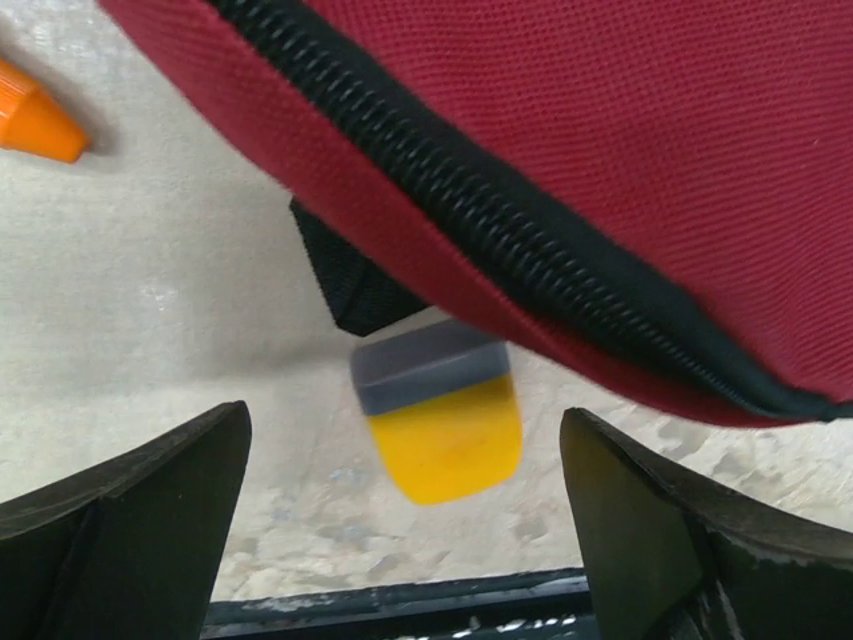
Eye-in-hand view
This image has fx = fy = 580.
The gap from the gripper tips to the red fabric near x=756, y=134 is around 99 mm.
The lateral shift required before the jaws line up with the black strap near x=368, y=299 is 11 mm to the left.
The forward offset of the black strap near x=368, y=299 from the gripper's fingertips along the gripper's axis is 32 mm.
